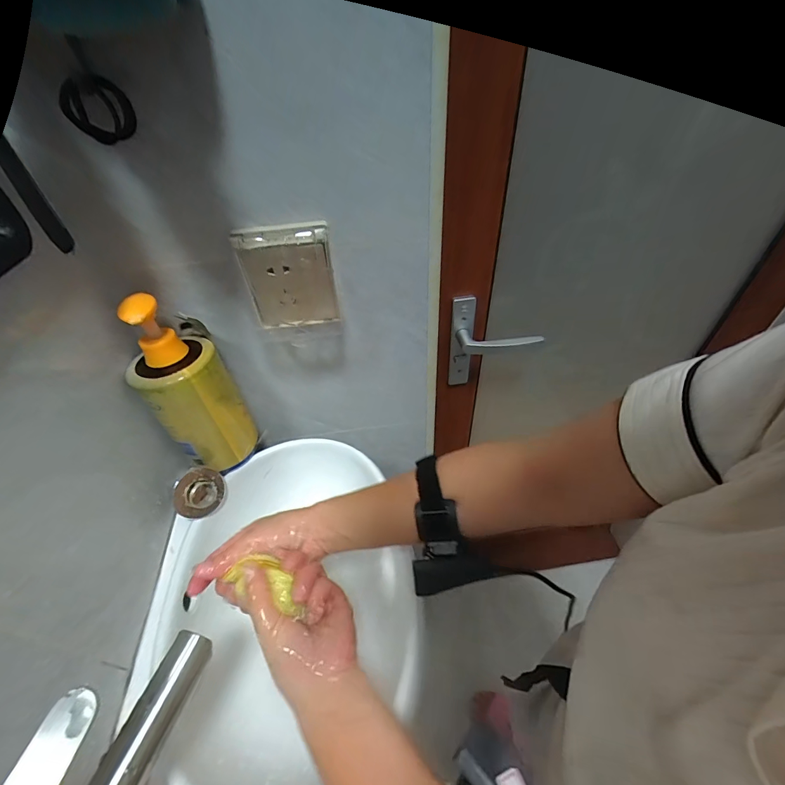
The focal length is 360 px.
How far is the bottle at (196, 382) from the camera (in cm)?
42.8
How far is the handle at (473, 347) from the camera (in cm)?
60.9
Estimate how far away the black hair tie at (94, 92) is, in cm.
26.6
